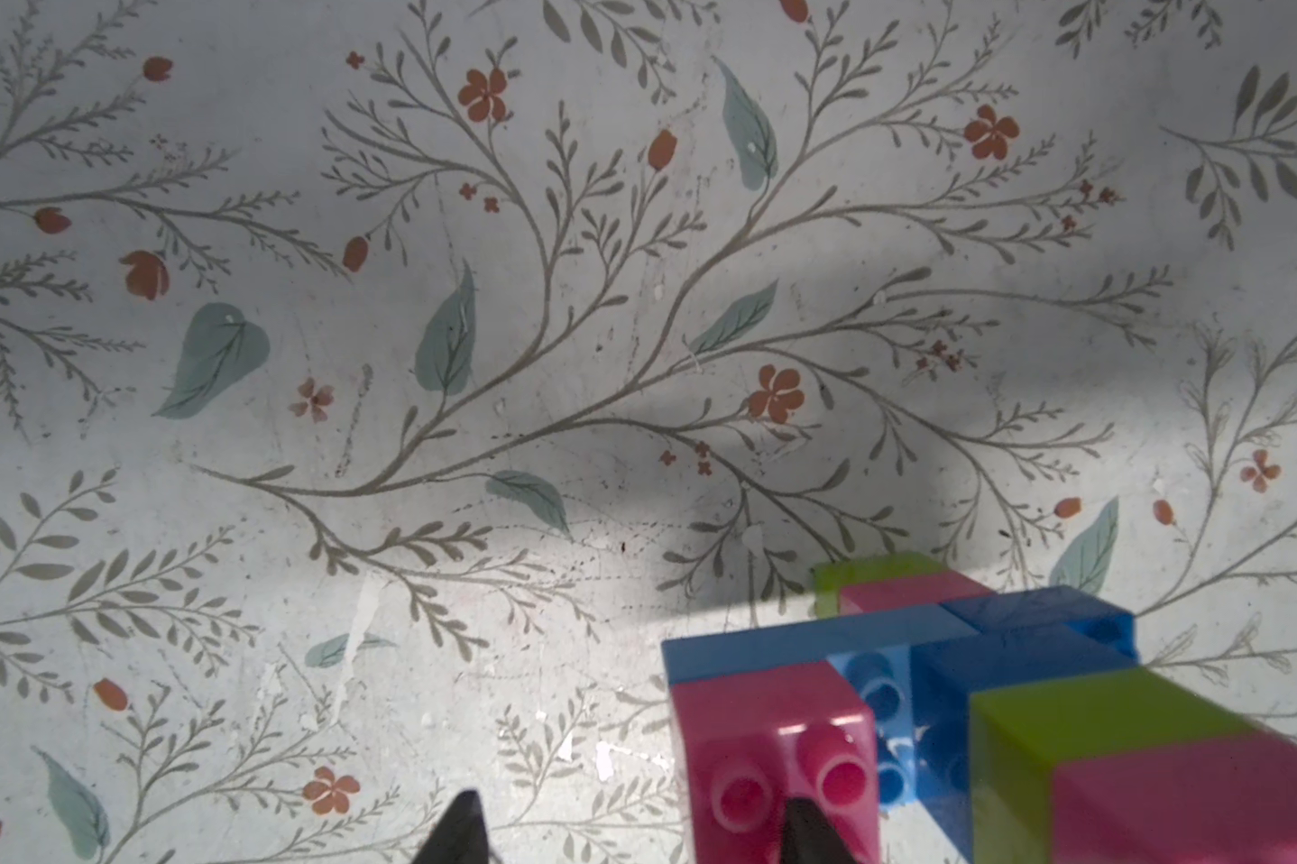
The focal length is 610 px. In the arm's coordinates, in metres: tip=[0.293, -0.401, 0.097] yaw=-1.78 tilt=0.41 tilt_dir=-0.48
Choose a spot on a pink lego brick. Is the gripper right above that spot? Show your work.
Pink lego brick: pixel (776, 730)
Spot straight below the gripper: (620, 653)
Gap right in the picture ~ 0.020 m
Gap up in the picture ~ 0.013 m (as if seen from straight overhead; perspective puts the point's pixel below the landing spot)
Picture right, in the arm's axes = (cos(yaw), sin(yaw)) = (cos(-1.78), sin(-1.78)) = (-0.208, -0.978)
Picture up, in the arm's axes = (-sin(yaw), cos(yaw)) = (0.978, -0.208)
Move = gap right * picture right + gap up * picture up = 0.020 * (-0.208, -0.978) + 0.013 * (0.978, -0.208) = (0.009, -0.022) m
Goal = tip + move = (0.293, -0.401) + (0.009, -0.022) = (0.302, -0.423) m
Distance to move = sqrt(0.009**2 + (-0.022)**2) = 0.024 m
Lined up (within 0.02 m)? 0.024 >= 0.02, so no
